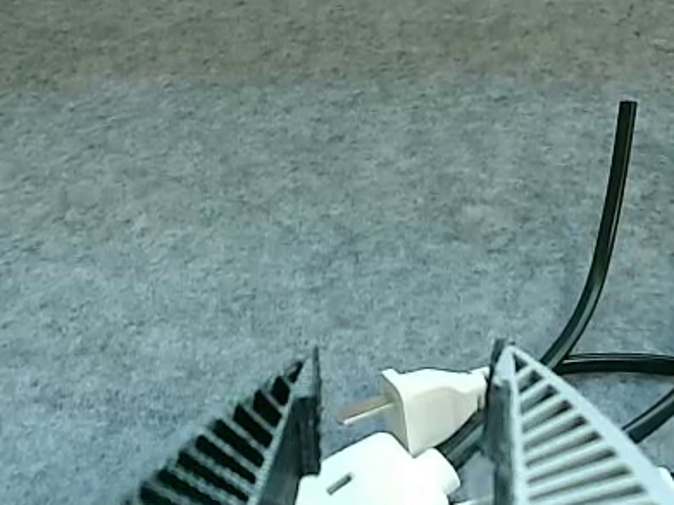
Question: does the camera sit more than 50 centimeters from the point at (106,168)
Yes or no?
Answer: no

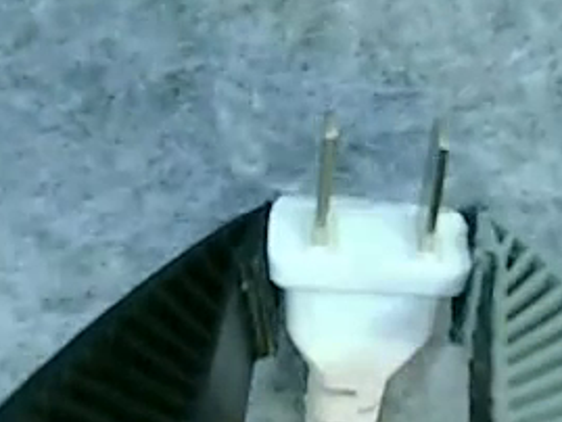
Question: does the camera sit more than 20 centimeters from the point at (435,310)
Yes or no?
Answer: no

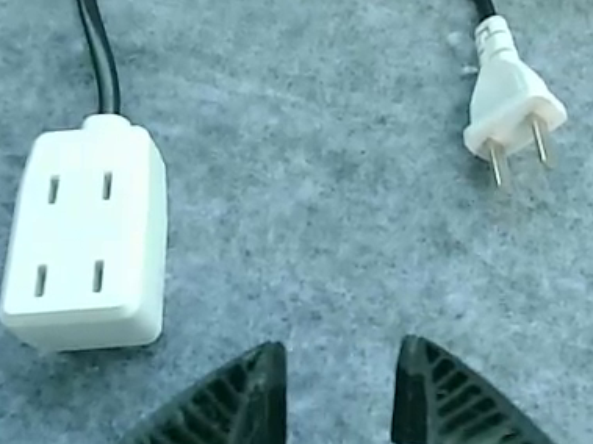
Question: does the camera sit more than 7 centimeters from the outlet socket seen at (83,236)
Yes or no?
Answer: yes

